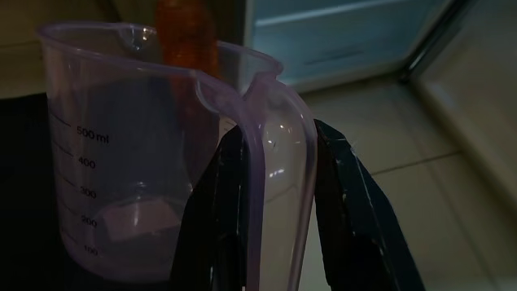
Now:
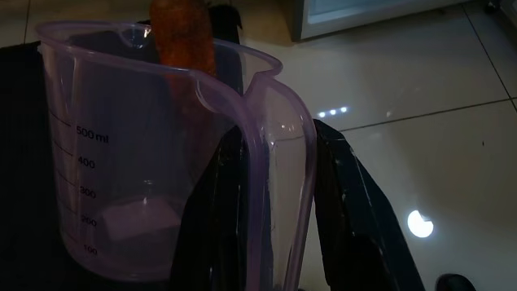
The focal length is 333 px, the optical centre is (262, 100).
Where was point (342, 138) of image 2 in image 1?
on the gripper
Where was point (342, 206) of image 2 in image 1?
on the gripper
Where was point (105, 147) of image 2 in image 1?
on the gripper
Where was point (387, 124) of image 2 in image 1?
hidden
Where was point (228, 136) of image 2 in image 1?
on the gripper
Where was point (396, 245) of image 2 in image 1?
on the gripper
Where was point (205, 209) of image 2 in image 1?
on the gripper
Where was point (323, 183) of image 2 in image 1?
on the gripper
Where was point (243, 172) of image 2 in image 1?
on the gripper
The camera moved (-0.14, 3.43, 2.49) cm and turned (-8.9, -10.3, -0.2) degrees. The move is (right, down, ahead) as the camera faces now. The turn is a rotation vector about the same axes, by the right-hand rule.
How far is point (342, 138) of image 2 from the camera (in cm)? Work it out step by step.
Same point in image 1: it moves with the camera, so can't triangulate
Estimated depth ≈ 8.8 cm
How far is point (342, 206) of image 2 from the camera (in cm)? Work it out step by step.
Same point in image 1: it moves with the camera, so can't triangulate
Estimated depth ≈ 7.0 cm
